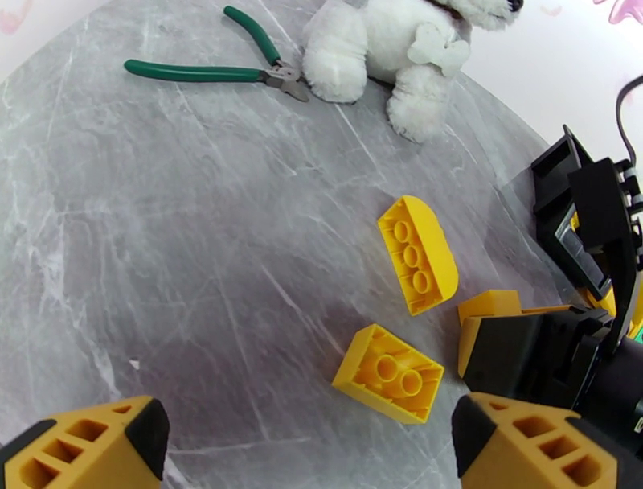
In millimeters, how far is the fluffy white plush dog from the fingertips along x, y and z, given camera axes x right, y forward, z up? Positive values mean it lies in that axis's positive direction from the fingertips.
(67, 108, 197)
